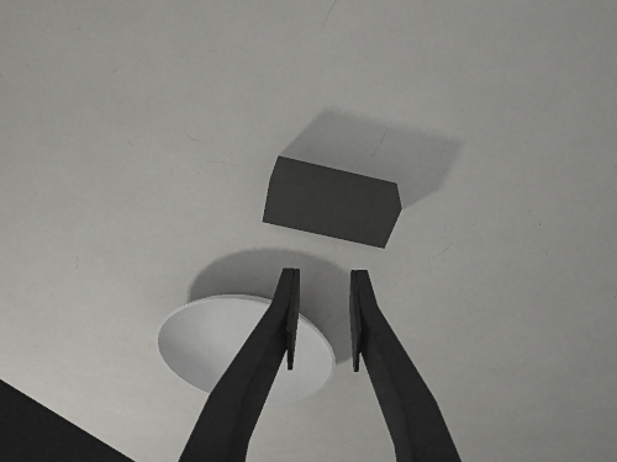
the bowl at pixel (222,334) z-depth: 358 mm.
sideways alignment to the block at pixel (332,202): Right by 4 mm.
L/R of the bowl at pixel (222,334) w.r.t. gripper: Left.
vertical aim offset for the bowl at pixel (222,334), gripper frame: Down by 167 mm.
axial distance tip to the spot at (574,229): 98 mm.
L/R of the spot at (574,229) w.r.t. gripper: Right.
